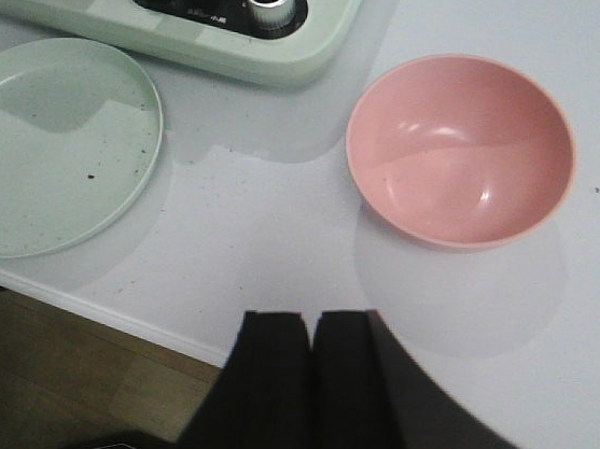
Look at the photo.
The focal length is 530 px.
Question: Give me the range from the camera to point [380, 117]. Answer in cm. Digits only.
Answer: 35.5

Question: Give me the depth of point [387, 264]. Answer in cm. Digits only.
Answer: 35.3

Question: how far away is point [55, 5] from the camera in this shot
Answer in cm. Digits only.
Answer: 38.6

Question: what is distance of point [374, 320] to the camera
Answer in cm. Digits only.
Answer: 10.7

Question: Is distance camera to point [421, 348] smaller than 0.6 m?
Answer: Yes.

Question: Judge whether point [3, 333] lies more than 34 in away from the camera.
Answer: Yes.

